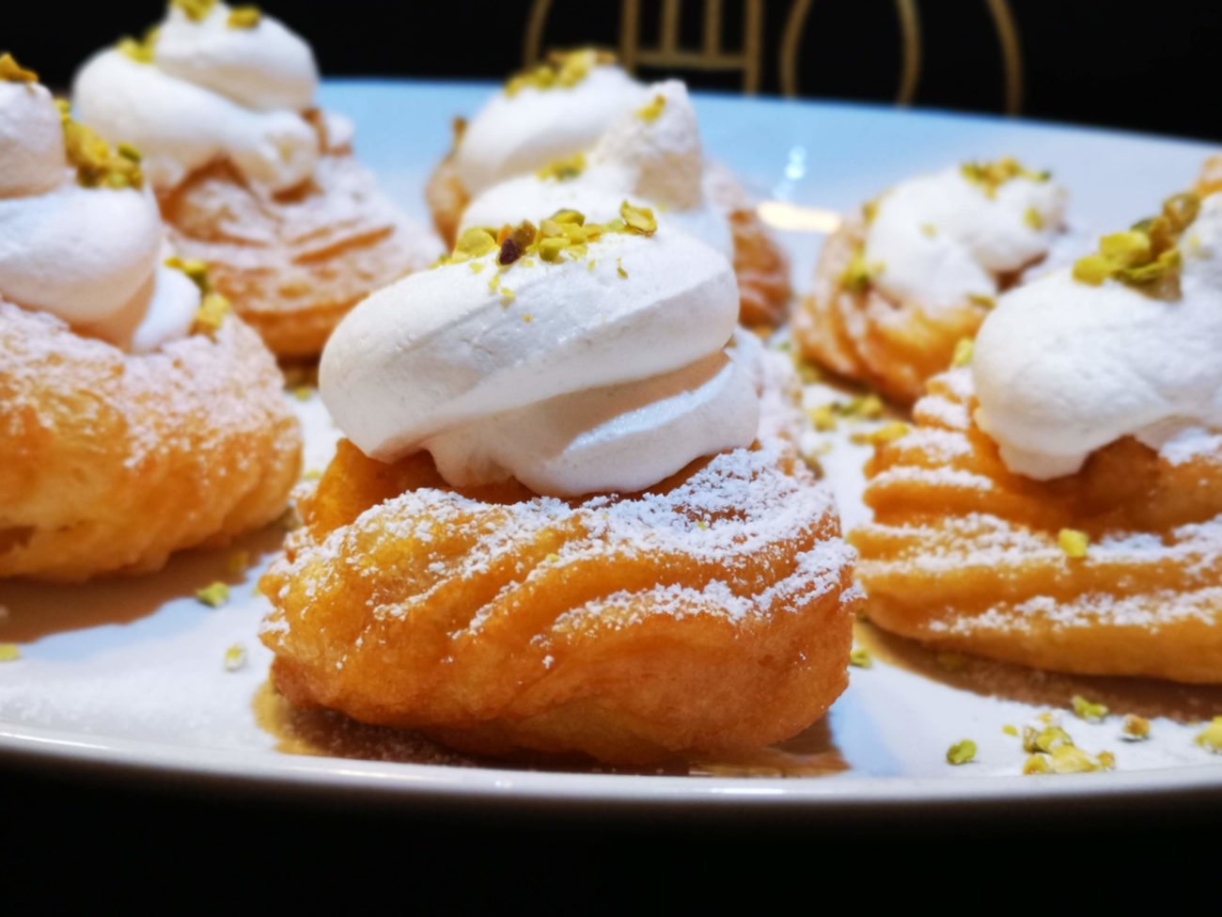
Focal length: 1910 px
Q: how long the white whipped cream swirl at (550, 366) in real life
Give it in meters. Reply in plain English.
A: It measures roughly 0.049 m.
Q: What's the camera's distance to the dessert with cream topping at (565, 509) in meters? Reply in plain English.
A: Depth: 0.225 m.
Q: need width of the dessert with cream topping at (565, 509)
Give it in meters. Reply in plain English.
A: Close to 0.073 m.
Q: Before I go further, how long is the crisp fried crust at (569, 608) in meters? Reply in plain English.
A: Maybe 0.068 m.
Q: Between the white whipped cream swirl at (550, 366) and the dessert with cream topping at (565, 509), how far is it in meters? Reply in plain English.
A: Best guess: 0.017 m.
